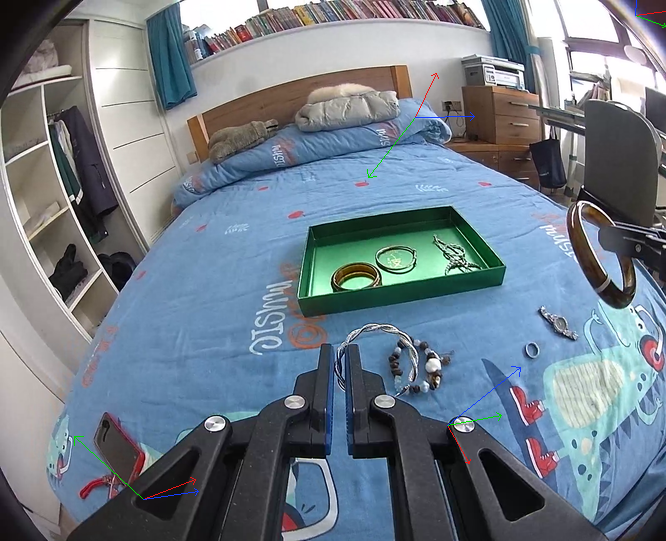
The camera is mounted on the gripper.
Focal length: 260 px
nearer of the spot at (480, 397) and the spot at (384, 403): the spot at (384, 403)
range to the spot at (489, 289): 12.7 inches
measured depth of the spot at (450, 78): 51.6 inches
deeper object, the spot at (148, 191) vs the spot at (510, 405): the spot at (148, 191)
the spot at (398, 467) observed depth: 1.9 inches
